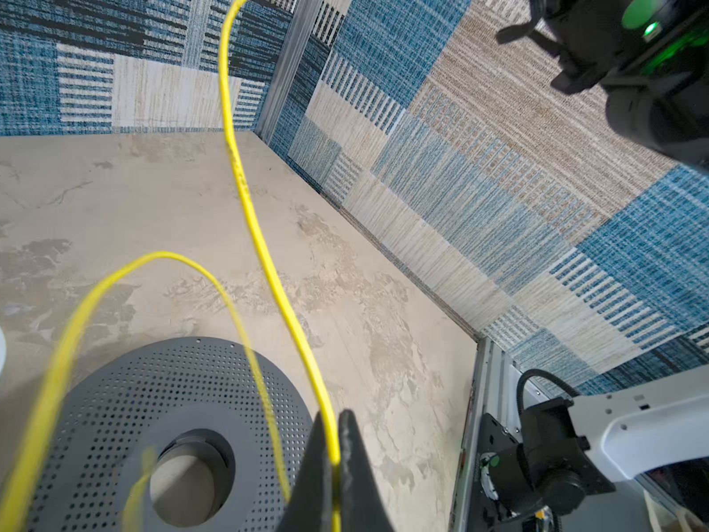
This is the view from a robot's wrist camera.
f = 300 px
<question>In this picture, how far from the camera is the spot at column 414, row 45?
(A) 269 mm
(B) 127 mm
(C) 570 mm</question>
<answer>C</answer>
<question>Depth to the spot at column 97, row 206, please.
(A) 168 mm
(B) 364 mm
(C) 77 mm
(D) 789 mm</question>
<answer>B</answer>
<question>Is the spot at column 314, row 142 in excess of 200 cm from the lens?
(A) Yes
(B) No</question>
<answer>B</answer>
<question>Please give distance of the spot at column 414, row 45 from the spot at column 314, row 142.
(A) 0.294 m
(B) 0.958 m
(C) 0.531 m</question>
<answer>A</answer>
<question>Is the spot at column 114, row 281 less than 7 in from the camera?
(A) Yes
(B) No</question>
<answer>B</answer>
